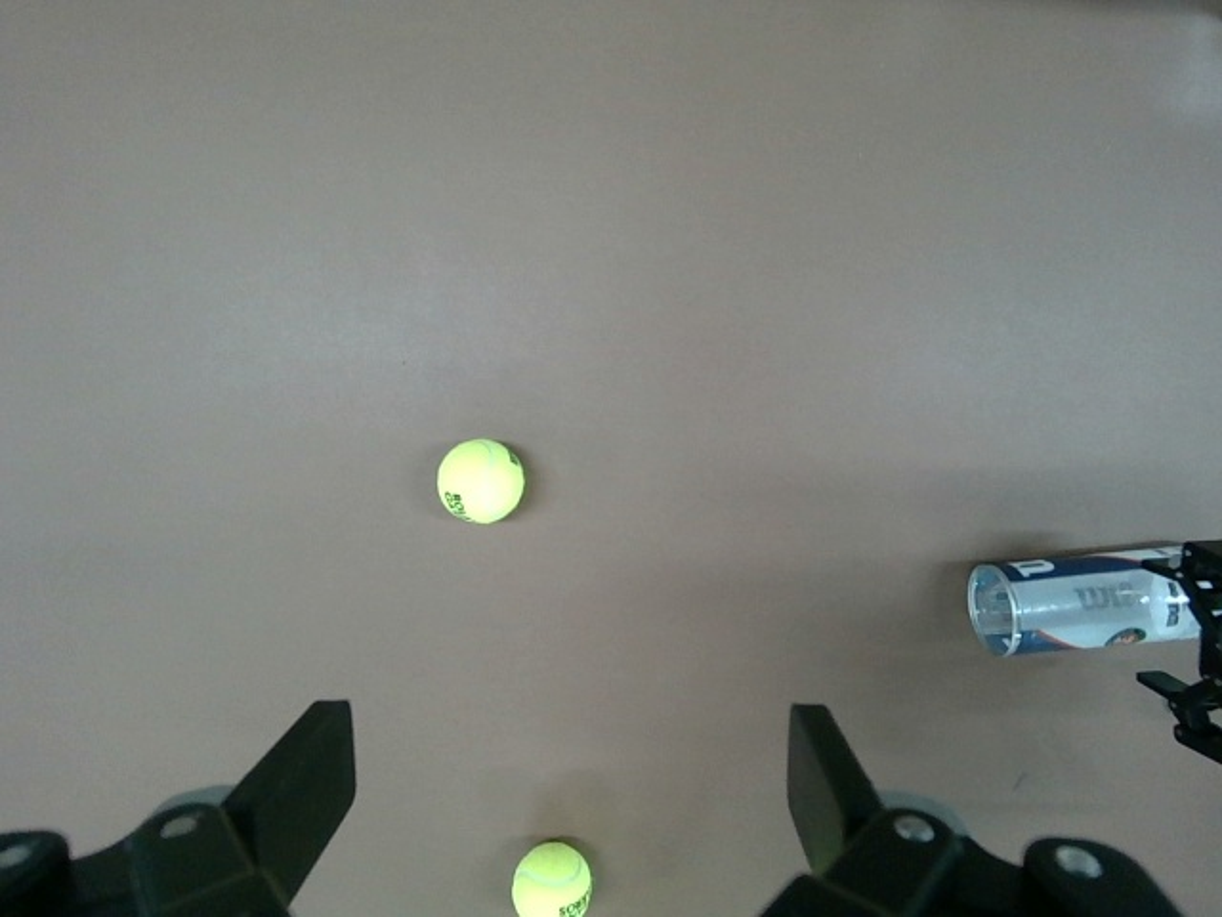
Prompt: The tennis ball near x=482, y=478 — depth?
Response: 0.573 m

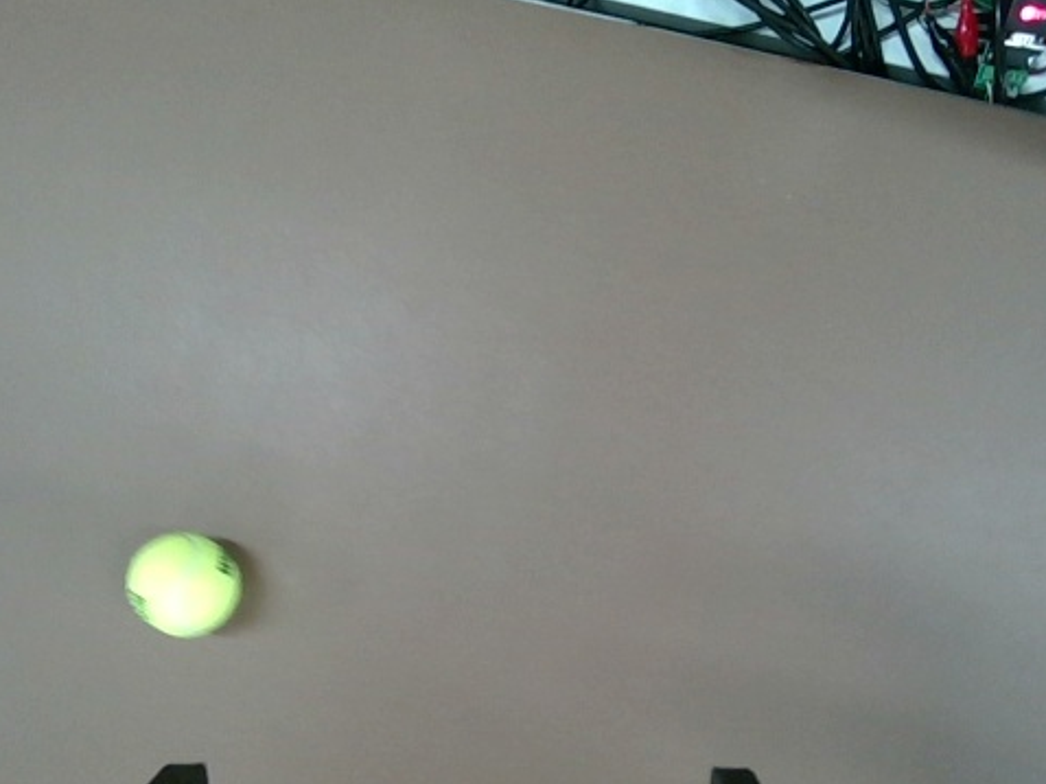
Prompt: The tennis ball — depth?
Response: 0.545 m

